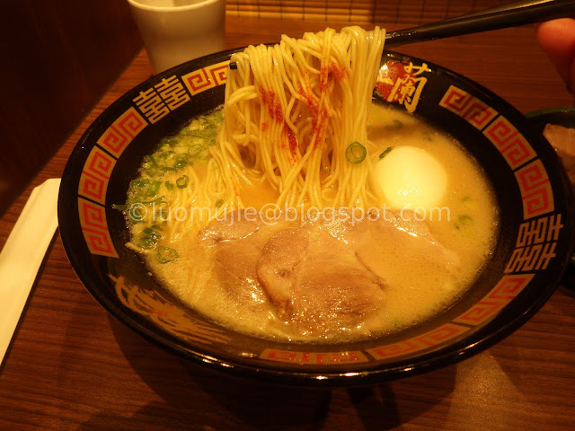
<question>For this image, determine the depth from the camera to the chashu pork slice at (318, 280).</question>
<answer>Roughly 21.7 cm.</answer>
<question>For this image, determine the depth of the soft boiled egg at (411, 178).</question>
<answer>Roughly 26.2 cm.</answer>
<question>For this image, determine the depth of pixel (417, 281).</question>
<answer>Roughly 22.4 cm.</answer>
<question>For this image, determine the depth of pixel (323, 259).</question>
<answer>Roughly 22.6 cm.</answer>
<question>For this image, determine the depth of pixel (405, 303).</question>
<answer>Roughly 21.5 cm.</answer>
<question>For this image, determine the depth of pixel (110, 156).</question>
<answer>Roughly 24.3 cm.</answer>
